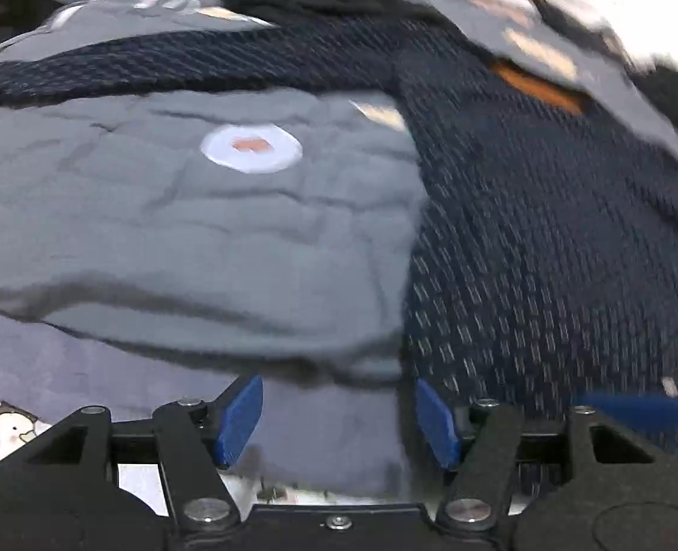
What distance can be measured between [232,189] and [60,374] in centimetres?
14.8

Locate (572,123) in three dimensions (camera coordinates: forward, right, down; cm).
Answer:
(48.7, 29.6, -19.2)

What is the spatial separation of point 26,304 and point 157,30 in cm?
41.4

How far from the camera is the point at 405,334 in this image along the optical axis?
0.22 meters

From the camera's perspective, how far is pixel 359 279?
9.43 inches

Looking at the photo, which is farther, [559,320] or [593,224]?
[593,224]

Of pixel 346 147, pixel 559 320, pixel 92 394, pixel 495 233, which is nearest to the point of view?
pixel 92 394

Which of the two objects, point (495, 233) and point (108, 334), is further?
point (495, 233)

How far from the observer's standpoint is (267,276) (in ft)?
0.74

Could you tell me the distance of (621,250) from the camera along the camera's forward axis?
315 mm

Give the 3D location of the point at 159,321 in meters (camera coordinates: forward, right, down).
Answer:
(0.201, -0.086, 0.022)

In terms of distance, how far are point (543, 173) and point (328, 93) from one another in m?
0.21

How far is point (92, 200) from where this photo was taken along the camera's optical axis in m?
0.23

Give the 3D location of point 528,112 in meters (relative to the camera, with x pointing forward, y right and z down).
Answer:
(0.464, 0.222, -0.191)

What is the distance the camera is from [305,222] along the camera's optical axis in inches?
10.19

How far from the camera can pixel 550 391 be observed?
206 mm

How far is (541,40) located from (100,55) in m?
1.13

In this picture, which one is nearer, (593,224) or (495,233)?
(495,233)

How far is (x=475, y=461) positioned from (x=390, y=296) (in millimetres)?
164

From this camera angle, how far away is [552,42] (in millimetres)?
1031

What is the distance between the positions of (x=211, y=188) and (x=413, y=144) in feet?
0.57

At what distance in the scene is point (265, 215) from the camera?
10.08 inches

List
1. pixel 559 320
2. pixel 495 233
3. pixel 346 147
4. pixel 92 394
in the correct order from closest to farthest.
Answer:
1. pixel 92 394
2. pixel 559 320
3. pixel 495 233
4. pixel 346 147
